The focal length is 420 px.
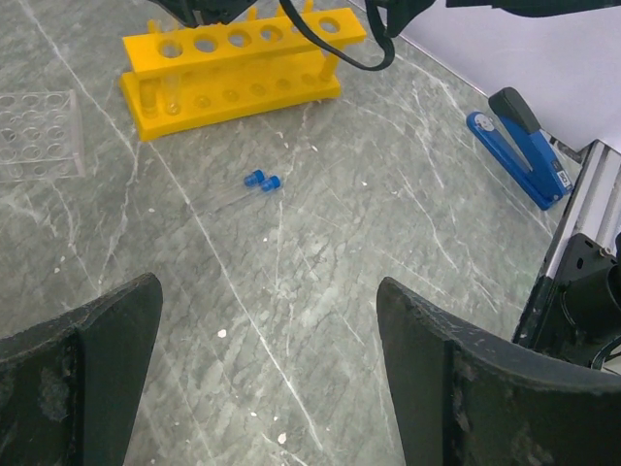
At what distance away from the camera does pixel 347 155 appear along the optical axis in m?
0.474

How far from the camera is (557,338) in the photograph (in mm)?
428

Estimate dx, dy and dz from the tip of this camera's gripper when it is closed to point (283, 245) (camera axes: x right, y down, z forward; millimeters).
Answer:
(-11, -7, 252)

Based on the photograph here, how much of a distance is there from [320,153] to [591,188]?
14.58 inches

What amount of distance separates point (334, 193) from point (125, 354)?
0.349 meters

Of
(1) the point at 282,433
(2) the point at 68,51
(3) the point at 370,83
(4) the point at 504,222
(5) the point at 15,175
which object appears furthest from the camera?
(3) the point at 370,83

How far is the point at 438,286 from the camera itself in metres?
0.429

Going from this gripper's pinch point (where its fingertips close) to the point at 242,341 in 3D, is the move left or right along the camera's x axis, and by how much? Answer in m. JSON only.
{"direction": "left", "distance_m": 0.043}

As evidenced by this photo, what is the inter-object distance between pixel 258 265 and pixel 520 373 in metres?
0.324

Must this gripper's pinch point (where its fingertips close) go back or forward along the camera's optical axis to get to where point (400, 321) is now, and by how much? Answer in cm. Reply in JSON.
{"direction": "back", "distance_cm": 2.8}

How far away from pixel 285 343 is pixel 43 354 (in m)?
0.293

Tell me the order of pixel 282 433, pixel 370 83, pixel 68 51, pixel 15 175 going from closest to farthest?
1. pixel 282 433
2. pixel 15 175
3. pixel 68 51
4. pixel 370 83

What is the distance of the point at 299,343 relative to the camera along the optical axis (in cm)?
36.2

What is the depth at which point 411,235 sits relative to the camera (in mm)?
449

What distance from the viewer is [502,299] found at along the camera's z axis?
0.444 metres

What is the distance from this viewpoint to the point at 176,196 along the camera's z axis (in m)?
0.391

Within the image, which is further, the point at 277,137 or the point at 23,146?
the point at 277,137

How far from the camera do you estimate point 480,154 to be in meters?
0.537

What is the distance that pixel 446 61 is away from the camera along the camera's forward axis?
2.151ft

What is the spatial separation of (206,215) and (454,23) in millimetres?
471

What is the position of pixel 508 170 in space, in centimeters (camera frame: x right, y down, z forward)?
(24.6, -7.8, 53.4)

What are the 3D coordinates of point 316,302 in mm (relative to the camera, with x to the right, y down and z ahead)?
(5, 63, 384)

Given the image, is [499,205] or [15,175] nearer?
[15,175]

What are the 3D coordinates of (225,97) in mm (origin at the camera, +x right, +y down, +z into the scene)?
(-90, -142, 436)

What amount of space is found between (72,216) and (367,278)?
0.276 m

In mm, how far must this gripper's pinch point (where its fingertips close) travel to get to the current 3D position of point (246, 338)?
218

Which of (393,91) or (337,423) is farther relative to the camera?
(393,91)
